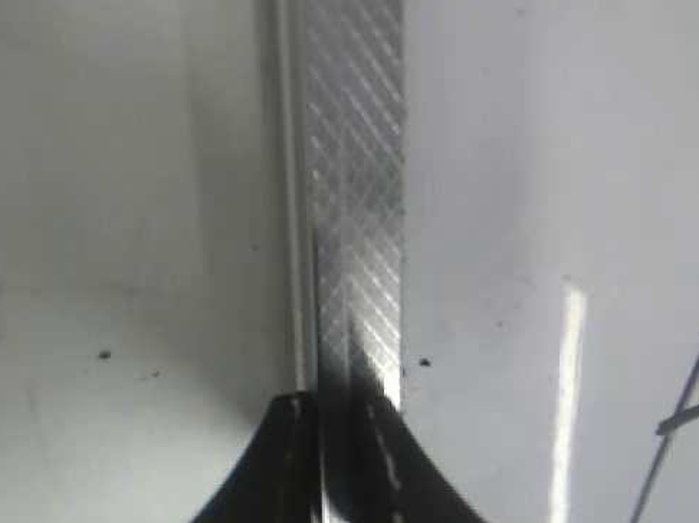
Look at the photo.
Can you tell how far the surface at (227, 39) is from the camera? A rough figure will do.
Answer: 10 cm
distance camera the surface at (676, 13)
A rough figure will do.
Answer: 12 cm
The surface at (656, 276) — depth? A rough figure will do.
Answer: 13 cm
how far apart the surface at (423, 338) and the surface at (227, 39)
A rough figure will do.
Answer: 6 cm
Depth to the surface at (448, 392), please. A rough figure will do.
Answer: 13 cm
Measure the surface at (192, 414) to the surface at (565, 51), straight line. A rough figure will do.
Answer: 8 cm
